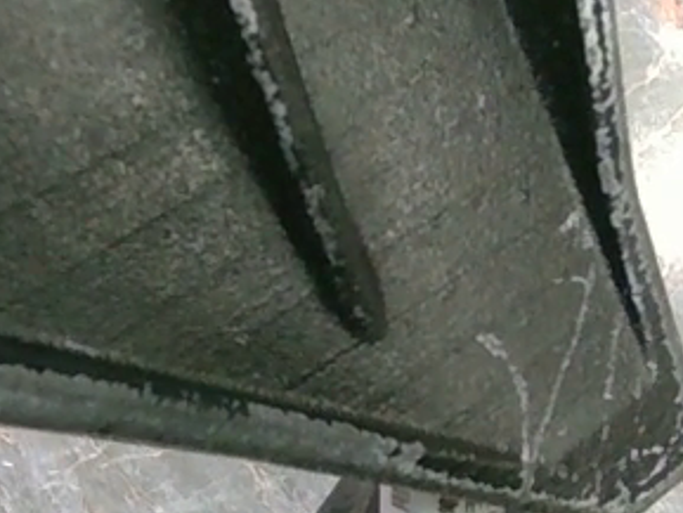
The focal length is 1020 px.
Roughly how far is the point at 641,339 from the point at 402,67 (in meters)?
0.03

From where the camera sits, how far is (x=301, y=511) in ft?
0.95

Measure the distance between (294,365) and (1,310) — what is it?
0.02m

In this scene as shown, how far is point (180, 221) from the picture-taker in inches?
2.53

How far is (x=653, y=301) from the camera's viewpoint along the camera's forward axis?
0.08 metres

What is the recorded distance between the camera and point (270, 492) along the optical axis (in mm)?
290

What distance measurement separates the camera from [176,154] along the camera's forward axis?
0.06 metres

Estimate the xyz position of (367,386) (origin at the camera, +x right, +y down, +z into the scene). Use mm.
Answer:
(2, 9, 72)

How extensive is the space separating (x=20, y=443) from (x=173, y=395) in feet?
0.82

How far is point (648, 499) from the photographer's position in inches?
3.33

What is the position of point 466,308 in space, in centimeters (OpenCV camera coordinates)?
(0.9, 0.4, 7.5)

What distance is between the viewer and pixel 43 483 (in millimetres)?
299

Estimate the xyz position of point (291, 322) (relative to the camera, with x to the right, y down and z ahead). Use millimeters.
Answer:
(-3, 4, 69)

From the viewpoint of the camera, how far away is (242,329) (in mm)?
67

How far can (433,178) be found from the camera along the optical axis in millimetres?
72
